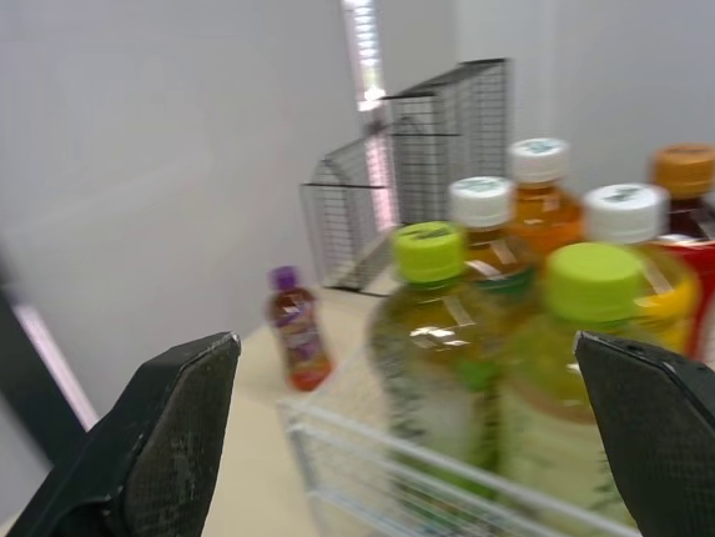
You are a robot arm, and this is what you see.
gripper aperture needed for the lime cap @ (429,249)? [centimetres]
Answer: Best guess: 2.8 cm.
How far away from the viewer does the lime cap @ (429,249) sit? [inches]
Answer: It's roughly 7.7 in from the lens.
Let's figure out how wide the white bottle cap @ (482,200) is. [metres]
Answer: Something like 0.030 m.
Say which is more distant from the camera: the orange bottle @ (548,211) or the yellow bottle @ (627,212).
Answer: The farther one is the orange bottle.
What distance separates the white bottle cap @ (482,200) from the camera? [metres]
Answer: Looks like 0.237 m.
